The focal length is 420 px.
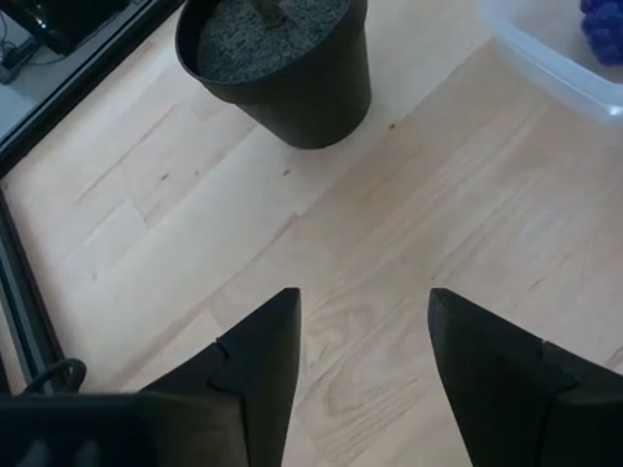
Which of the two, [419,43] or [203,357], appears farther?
[419,43]

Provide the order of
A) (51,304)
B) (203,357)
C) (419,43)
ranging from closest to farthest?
(203,357), (419,43), (51,304)

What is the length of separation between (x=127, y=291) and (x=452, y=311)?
29.8 cm

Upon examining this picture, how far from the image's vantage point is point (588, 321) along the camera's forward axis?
208 mm

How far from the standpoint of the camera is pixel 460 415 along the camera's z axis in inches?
3.37

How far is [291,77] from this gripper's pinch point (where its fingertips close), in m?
0.160

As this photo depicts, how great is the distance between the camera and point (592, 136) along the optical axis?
23.9 cm

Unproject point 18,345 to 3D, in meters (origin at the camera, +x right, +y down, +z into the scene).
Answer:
(-0.223, 0.086, 0.327)

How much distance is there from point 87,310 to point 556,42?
1.286ft

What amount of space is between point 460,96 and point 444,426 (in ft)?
0.681

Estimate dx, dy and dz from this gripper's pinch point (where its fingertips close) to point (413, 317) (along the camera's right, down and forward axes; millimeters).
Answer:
(45, 29, 134)

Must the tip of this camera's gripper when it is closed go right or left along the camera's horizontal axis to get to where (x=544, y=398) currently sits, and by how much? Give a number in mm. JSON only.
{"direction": "right", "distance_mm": 18}

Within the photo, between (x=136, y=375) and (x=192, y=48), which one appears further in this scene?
(x=136, y=375)

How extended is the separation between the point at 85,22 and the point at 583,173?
2807 mm

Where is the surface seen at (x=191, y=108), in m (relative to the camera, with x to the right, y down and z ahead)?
(-0.106, -0.111, 0.378)

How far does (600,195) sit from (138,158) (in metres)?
0.355

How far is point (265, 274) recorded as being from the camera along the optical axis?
0.290m

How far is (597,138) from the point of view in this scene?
23.8cm

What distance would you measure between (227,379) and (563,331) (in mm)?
209

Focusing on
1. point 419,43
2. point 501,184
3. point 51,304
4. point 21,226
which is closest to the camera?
point 501,184

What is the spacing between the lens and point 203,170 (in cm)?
34.6

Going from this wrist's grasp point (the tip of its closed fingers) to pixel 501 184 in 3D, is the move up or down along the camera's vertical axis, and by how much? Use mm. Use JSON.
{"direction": "up", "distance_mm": 49}

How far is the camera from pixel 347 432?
234 millimetres

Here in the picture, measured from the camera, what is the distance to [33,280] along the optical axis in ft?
1.210

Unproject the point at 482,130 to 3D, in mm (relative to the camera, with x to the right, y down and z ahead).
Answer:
(111, -67, 267)

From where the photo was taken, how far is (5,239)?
387 mm
